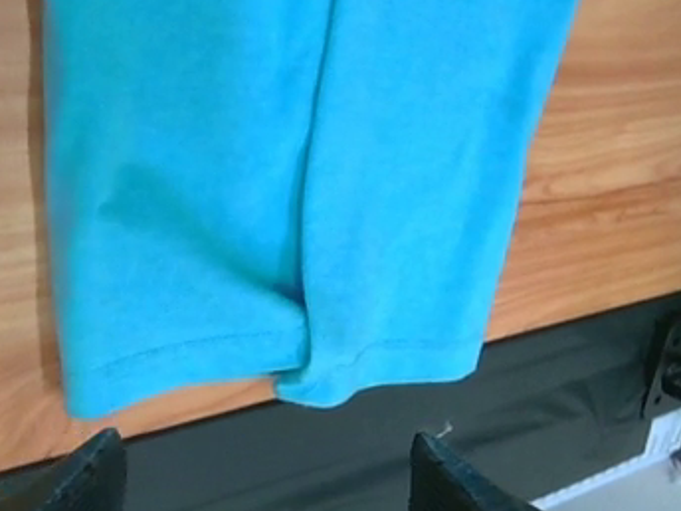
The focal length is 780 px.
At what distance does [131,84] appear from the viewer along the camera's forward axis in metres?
0.231

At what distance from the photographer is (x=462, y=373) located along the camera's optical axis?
13.93 inches

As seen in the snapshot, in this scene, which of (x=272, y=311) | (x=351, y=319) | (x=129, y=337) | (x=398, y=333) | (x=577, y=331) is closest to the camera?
(x=129, y=337)

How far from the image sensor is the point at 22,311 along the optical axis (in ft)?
0.794

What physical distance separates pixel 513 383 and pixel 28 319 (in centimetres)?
25.2

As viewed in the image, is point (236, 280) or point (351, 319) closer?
point (236, 280)

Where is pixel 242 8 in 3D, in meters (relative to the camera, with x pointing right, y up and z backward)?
(-0.031, 0.075, -0.244)

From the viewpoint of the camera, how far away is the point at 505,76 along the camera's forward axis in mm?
316

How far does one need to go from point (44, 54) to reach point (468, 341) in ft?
0.707

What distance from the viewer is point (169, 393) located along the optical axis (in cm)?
28.6

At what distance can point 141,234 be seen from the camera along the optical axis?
0.803 feet

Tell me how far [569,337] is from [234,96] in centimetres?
24.5

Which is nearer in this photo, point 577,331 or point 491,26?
point 491,26

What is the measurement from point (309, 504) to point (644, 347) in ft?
0.754

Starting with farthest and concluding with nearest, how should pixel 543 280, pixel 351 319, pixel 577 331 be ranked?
pixel 577 331 → pixel 543 280 → pixel 351 319

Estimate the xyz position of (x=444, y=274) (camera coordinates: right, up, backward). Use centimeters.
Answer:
(4.3, -0.9, -33.5)

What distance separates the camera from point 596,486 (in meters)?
0.491

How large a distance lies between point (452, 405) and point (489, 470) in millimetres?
61

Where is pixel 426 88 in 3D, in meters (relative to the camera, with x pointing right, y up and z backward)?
(0.031, 0.060, -0.296)

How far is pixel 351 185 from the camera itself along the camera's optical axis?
0.288 metres

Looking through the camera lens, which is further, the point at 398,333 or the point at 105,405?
the point at 398,333

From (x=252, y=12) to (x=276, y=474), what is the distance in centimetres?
19.0

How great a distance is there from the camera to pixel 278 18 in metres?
0.253
